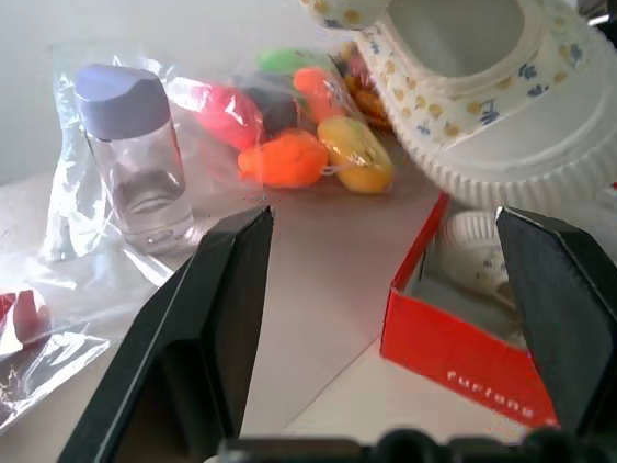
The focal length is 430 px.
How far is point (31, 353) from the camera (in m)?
0.238
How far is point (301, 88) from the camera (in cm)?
40.7
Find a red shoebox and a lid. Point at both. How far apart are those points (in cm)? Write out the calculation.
Red shoebox: at (446, 336), depth ≈ 23.4 cm
Lid: at (123, 101), depth ≈ 25.4 cm
Difference across the image ≈ 23.1 cm
Depth difference = 25.4 − 23.4 = 2.0 cm
Total distance = √(difference across the image² + depth difference²) = √(23.1² + 2.0²) = 23.2 cm
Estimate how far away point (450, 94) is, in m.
0.159
